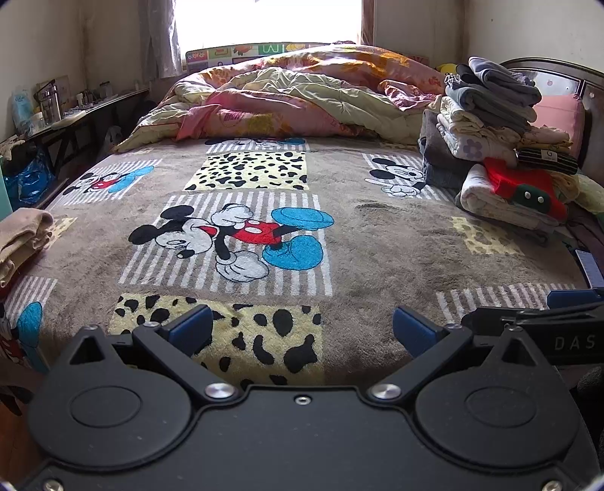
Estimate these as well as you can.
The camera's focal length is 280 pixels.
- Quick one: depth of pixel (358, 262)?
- 17.0 inches or so.
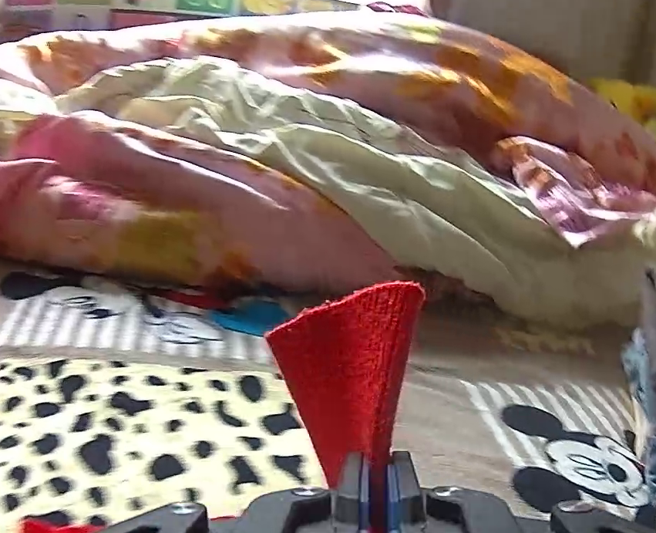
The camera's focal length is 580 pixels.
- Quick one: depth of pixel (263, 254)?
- 26.7 inches or so.
